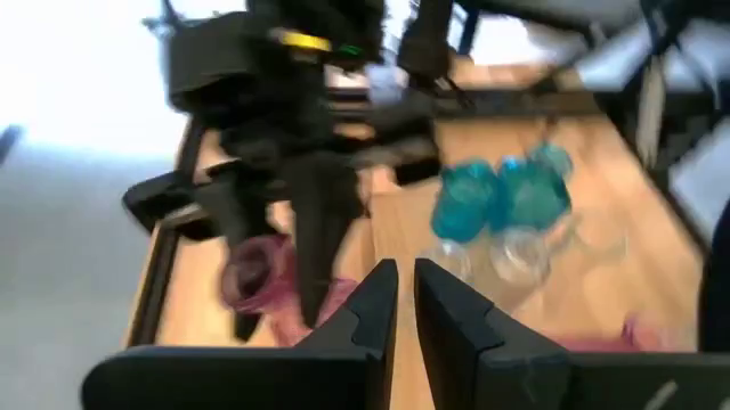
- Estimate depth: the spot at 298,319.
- 6.7 inches
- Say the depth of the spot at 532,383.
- 1.7 inches
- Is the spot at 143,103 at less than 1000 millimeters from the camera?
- no
